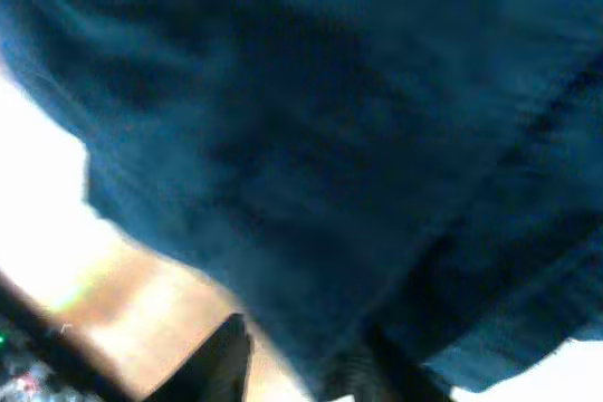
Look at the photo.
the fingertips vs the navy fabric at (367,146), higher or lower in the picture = Lower
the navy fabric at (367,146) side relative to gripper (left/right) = Right
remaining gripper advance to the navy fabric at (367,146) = 50 mm
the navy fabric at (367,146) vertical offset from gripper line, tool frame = Up 36 mm
